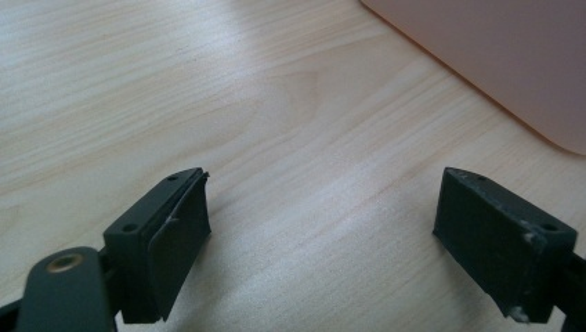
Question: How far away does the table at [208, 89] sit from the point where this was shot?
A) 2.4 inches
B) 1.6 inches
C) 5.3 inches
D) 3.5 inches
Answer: C

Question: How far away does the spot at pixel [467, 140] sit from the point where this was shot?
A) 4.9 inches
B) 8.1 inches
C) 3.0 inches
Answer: A

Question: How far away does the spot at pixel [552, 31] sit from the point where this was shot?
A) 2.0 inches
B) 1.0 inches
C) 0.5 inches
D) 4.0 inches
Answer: D

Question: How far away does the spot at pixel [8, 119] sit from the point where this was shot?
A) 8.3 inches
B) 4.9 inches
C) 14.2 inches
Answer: B

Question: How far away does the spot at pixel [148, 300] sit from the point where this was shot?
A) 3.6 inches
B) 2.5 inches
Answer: B

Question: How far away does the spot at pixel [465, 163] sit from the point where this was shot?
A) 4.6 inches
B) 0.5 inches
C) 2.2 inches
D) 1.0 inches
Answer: A

